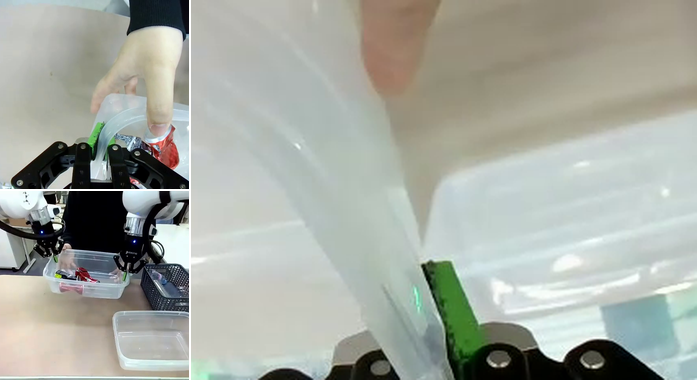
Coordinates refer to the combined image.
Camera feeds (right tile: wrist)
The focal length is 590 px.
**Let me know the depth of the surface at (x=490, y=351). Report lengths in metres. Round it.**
0.11

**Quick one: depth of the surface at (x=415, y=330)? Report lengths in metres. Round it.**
0.11

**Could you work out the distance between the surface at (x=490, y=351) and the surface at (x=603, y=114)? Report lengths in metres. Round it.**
0.25

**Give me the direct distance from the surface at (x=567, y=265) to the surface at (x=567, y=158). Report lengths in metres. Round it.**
0.10

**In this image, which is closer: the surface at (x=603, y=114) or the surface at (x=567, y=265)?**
surface at (x=603, y=114)

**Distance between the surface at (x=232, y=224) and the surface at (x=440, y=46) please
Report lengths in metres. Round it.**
0.19

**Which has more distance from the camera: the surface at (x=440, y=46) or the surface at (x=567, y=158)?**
surface at (x=567, y=158)

